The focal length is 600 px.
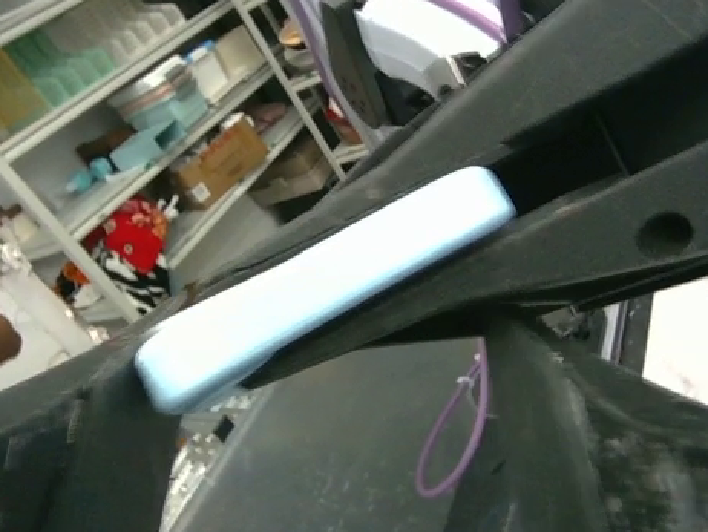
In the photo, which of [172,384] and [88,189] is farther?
[88,189]

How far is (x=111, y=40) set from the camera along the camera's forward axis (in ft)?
7.43

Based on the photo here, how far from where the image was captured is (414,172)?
0.11 meters

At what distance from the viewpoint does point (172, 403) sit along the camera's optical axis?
0.10 m

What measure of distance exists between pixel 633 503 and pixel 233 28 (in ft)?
9.22

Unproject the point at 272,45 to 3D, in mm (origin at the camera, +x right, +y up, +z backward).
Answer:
(-360, 968, -2597)

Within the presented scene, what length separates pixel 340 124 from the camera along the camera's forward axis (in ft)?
8.66

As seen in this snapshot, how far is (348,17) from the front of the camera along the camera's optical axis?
371mm

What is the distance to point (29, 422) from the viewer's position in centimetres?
8.0

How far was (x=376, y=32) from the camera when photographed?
361mm

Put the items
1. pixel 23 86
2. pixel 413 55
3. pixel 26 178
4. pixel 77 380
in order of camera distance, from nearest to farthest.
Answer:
pixel 77 380
pixel 413 55
pixel 23 86
pixel 26 178

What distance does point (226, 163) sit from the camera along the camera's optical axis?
243.6 cm

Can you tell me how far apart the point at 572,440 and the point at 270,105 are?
2.85 meters

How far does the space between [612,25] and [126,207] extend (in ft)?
7.31

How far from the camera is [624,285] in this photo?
0.357 ft

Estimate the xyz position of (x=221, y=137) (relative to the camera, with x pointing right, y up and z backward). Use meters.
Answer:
(-0.533, 0.519, -2.411)

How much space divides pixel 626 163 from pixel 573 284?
0.080 ft

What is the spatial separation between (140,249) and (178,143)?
1.501 ft

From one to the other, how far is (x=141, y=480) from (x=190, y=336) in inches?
1.25

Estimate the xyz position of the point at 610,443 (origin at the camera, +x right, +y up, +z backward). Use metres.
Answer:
(0.032, -0.022, -0.076)

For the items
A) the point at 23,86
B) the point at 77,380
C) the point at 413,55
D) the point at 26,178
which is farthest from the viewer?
the point at 26,178

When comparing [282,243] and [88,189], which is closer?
[282,243]
